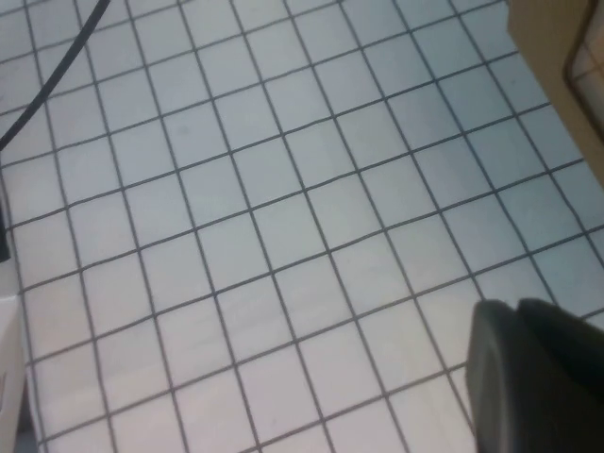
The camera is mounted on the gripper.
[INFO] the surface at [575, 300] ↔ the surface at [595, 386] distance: 12.1 inches
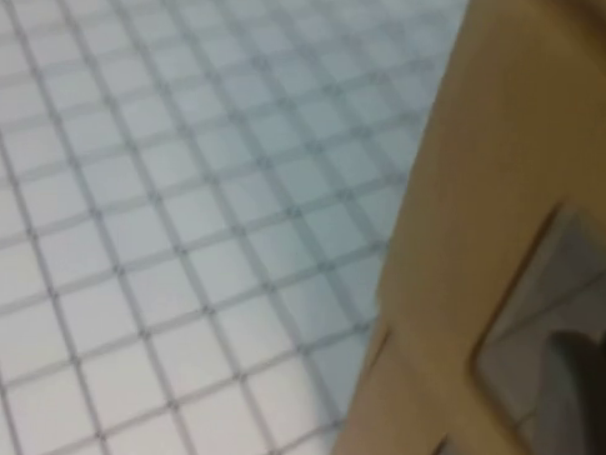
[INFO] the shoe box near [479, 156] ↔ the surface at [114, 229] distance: 13.3 inches
